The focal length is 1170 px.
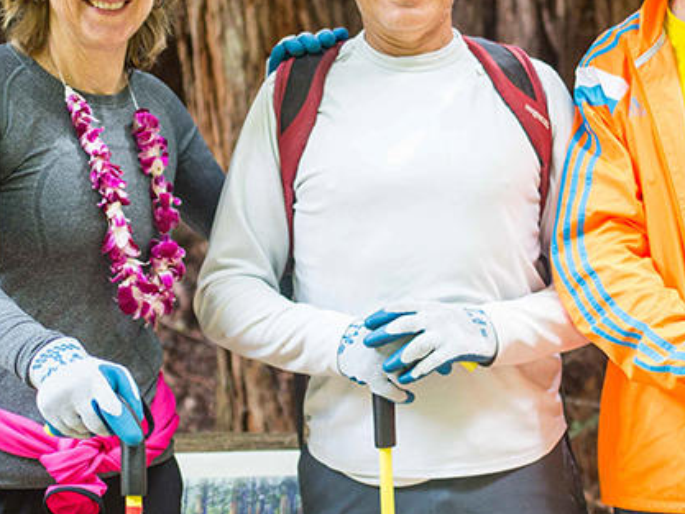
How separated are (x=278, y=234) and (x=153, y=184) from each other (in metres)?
0.27

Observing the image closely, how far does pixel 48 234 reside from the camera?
231 centimetres

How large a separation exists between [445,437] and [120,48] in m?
1.04

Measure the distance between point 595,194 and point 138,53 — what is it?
108 centimetres

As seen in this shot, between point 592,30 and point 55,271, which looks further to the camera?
point 592,30

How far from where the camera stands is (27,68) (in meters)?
2.37

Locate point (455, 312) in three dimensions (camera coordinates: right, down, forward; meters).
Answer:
(0.22, 0.11, 2.20)

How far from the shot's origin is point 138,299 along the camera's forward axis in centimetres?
234

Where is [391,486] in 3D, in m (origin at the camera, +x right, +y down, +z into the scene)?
(0.10, 0.44, 2.24)

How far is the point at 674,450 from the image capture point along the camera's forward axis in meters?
2.21

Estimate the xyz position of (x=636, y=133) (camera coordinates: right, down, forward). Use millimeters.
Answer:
(584, -244, 2262)

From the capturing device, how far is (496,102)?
2.41 m

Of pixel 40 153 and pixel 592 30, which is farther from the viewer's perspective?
pixel 592 30

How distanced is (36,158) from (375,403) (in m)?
0.81

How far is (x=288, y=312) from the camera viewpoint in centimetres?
235

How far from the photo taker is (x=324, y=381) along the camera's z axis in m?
2.46

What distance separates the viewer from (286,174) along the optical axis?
246cm

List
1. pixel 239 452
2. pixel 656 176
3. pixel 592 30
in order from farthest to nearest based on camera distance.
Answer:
pixel 592 30
pixel 239 452
pixel 656 176

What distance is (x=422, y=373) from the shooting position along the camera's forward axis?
7.05 ft

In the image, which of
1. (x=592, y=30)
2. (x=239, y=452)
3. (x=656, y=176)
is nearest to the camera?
(x=656, y=176)

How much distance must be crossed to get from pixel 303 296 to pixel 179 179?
447mm

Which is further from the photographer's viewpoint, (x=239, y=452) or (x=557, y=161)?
(x=239, y=452)

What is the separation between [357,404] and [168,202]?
572mm
